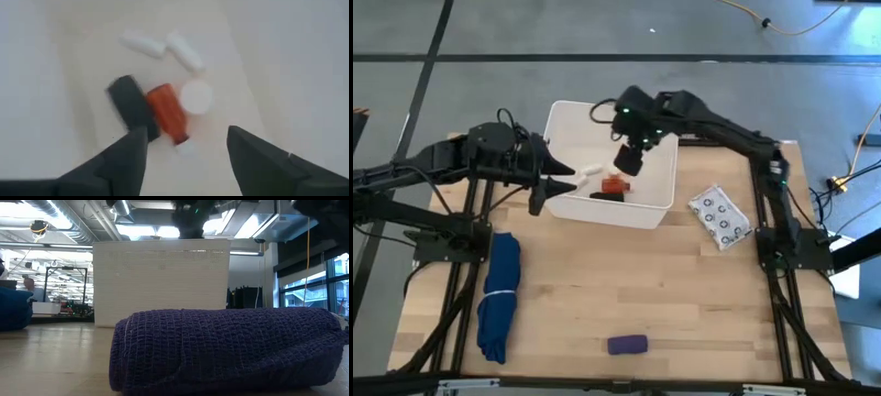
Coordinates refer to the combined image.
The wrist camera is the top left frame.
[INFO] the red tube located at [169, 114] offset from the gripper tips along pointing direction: 0.168 m.
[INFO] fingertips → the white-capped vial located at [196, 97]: 0.168 m.
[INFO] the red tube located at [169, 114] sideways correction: Left: 0.007 m.
